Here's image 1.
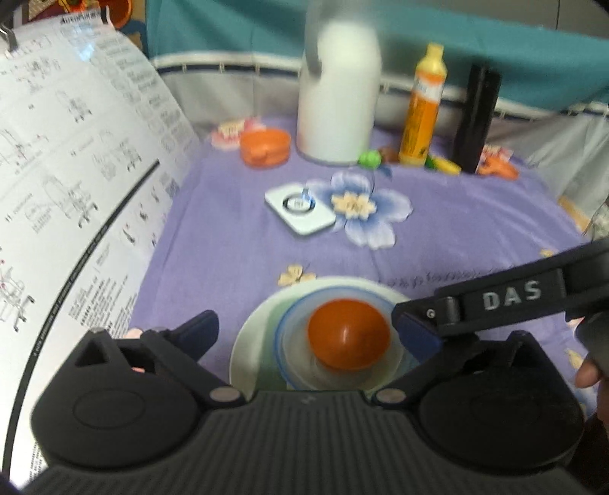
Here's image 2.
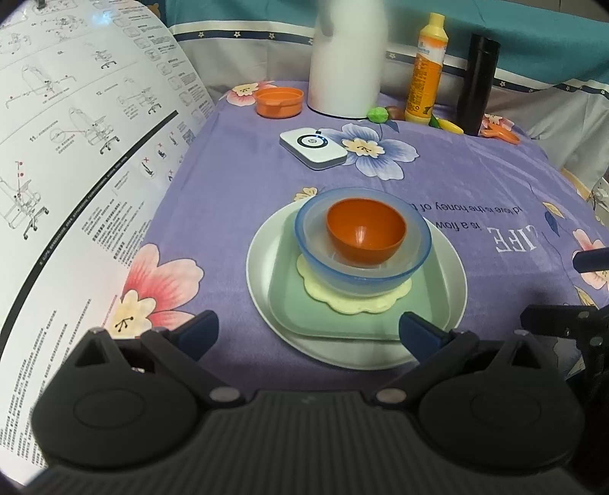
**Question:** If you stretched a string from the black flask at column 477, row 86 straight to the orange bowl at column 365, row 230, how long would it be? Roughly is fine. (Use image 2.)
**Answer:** They're about 47 centimetres apart.

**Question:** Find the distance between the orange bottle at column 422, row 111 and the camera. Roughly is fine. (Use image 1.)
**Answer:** Around 41 centimetres.

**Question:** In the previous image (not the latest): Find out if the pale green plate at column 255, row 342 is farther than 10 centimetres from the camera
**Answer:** yep

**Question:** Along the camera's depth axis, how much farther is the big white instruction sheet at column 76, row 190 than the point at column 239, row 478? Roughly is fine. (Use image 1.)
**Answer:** Estimated 23 centimetres.

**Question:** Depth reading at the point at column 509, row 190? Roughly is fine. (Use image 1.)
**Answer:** About 47 centimetres from the camera.

